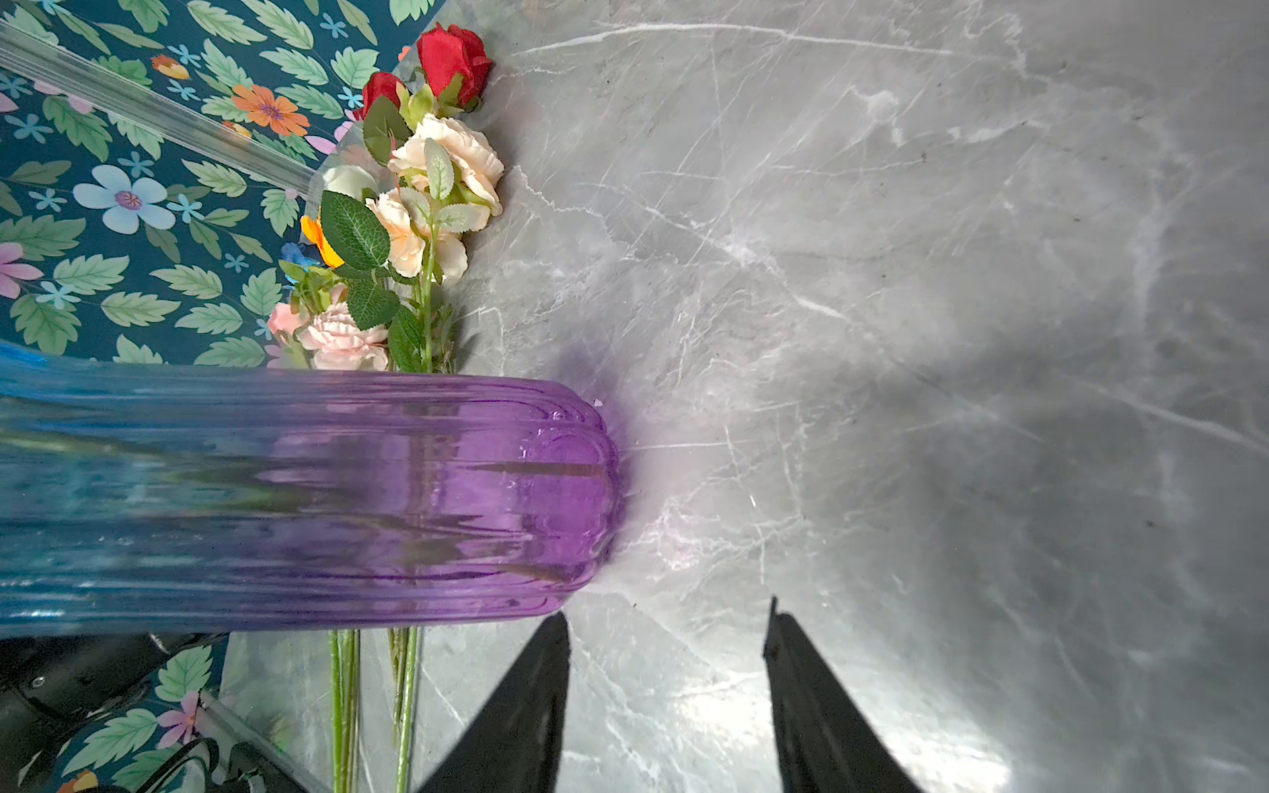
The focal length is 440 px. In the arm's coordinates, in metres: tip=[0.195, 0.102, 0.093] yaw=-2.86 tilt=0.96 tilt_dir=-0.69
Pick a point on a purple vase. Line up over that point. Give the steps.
Purple vase: at (213, 499)
Going straight down, the gripper lands at: (806, 589)
Error right in the image ≈ -0.139 m
Error up in the image ≈ 0.029 m
Image right, in the arm's axes = (cos(yaw), sin(yaw)) = (cos(-2.86), sin(-2.86)) = (-0.961, -0.278)
Image up, in the arm's axes = (-sin(yaw), cos(yaw)) = (0.278, -0.961)
Move = error right × image right + error up × image up = -0.139 × (-0.961, -0.278) + 0.029 × (0.278, -0.961) = (0.142, 0.011) m
Target = tip + move = (0.195, 0.102) + (0.142, 0.011) = (0.337, 0.113) m
Length of the move = √(0.142² + 0.011²) = 0.142 m
Lined up before moving (within 0.02 m)? 0.142 ≥ 0.02, so no
